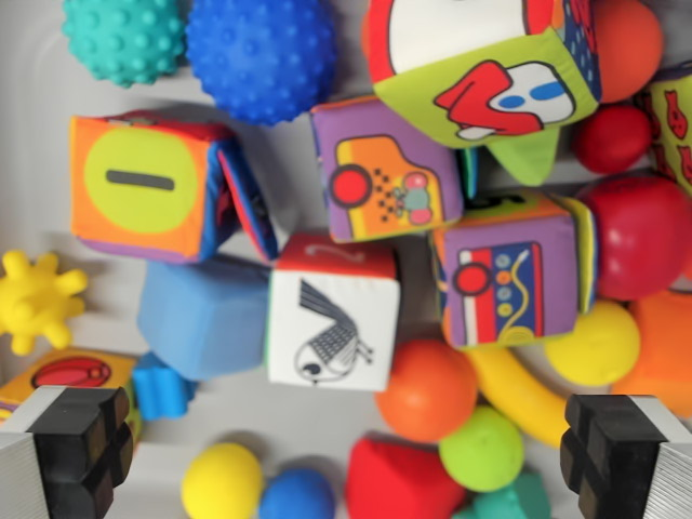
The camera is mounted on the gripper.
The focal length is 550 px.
Q: At what distance from the camera does the orange ball at (429, 389) appear?
A: about 371 mm
Q: Locate the teal bumpy ball with one point.
A: (124, 38)
Q: Give the pixel coordinates of a blue bumpy ball.
A: (263, 54)
Q: Which sits in front relative to the camera, the black bird or the point at (556, 21)?
A: the point at (556, 21)
Q: From where this photo was taken, how far away is the point at (51, 130)?
A: about 386 mm
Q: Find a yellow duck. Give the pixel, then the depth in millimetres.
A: not in this picture
Q: What's the depth of the point at (149, 150) in this frame?
A: about 315 mm
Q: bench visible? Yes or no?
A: no
